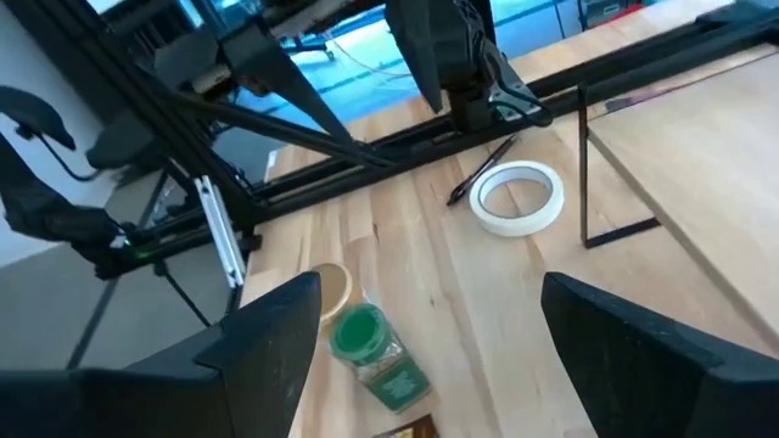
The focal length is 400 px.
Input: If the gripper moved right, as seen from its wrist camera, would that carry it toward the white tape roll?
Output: yes
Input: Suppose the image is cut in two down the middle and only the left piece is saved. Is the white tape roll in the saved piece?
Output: no
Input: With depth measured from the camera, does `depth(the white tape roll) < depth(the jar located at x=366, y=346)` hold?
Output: no
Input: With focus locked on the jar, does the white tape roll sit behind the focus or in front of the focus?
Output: behind the focus
